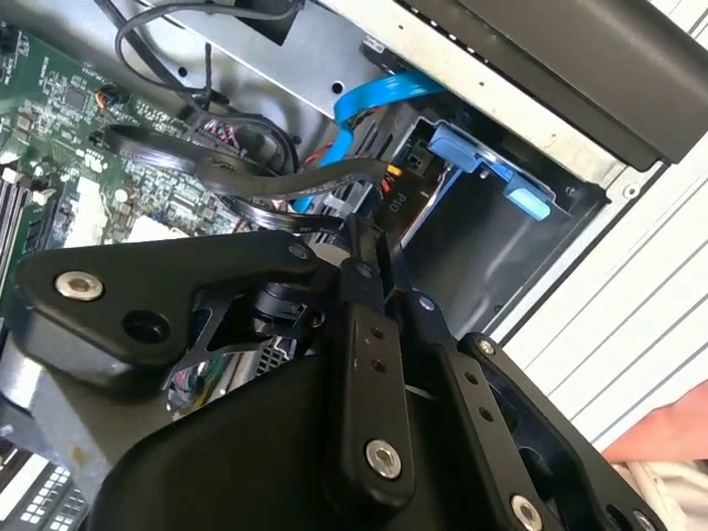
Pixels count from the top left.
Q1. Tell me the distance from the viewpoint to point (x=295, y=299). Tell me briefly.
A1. Point (x=295, y=299) lies at roughly 111mm from the camera.

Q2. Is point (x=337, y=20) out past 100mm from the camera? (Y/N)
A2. Y

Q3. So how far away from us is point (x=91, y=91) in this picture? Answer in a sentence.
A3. Seen from the camera, point (x=91, y=91) lies at a depth of 276mm.

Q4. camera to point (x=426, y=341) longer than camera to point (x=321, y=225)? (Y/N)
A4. N

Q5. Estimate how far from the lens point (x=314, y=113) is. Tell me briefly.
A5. The range from the camera to point (x=314, y=113) is 292mm.

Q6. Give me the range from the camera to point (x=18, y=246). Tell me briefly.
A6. The scene depth at point (x=18, y=246) is 297mm.

